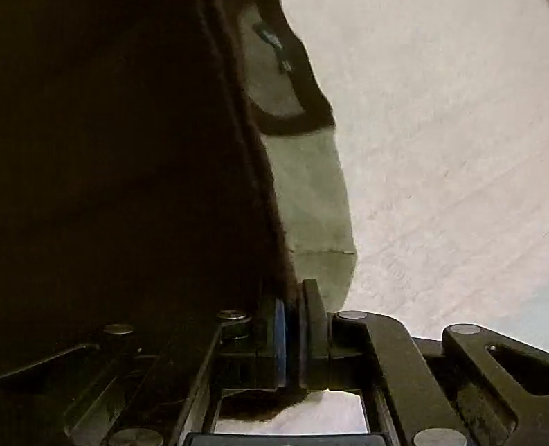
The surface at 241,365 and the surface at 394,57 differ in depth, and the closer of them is the surface at 241,365.
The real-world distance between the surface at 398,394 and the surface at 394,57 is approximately 13 inches.
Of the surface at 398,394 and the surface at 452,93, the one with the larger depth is the surface at 452,93.
